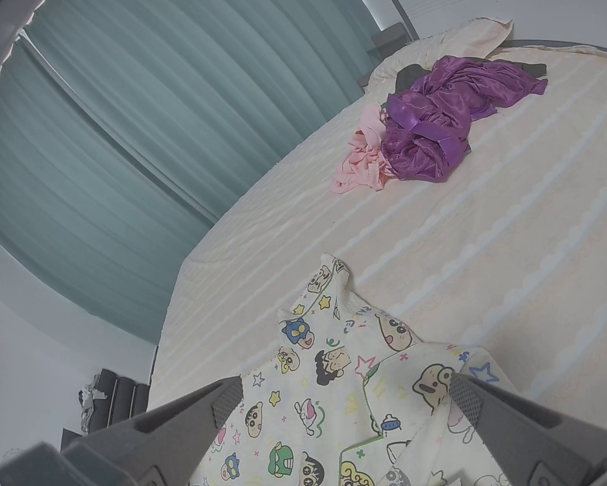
### How far does the camera sit from the spot at pixel column 423, row 283?
[1] 23.2 cm
[2] 96.1 cm
[3] 47.2 cm
[1]

### How far does the camera sit from the spot at pixel column 240, row 345?
[1] 40.5 cm
[2] 66.8 cm
[1]

### How far does the camera sit from the spot at pixel column 411, row 416?
[1] 28.7 cm
[2] 20.0 cm
[3] 41.3 cm
[4] 13.9 cm
[4]

### How far does the camera sit from the spot at pixel column 309, row 356?
[1] 42.5 cm
[2] 27.3 cm
[2]

### How far does the camera sit from the spot at pixel column 336, row 428?
[1] 18.2 cm
[2] 9.4 cm
[1]

### How far does the camera sit from the spot at pixel column 168, row 356?
[1] 121.8 cm
[2] 66.6 cm
[3] 36.5 cm
[4] 19.9 cm
[2]

